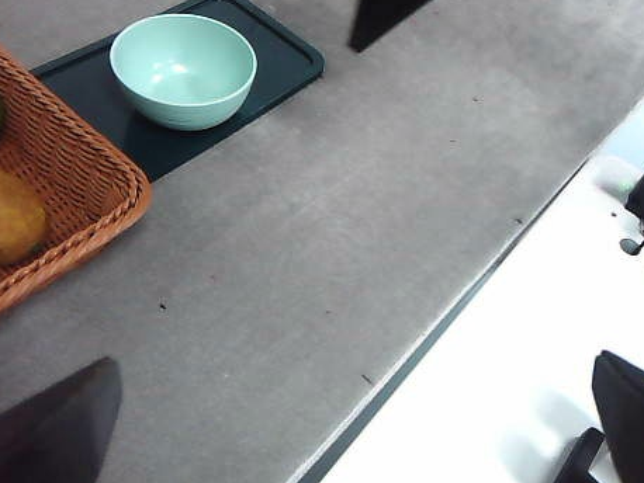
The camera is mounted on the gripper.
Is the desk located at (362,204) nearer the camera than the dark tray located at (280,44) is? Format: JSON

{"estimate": true}

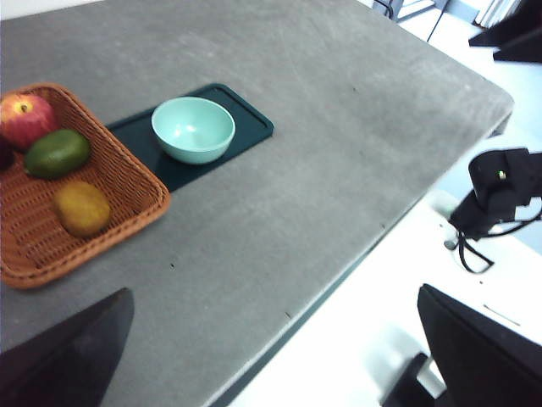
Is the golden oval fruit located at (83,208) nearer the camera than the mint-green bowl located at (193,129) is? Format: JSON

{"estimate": true}

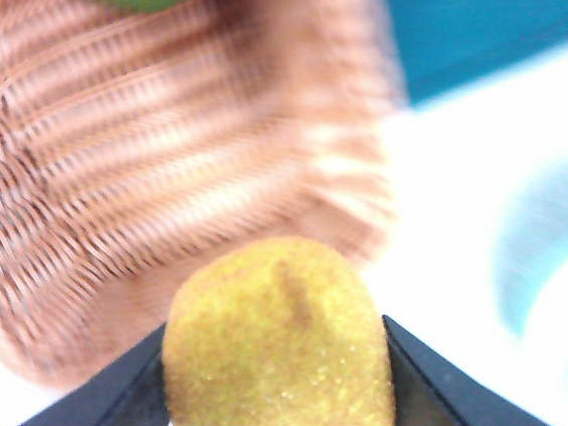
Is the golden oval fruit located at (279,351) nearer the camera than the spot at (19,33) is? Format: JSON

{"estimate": true}

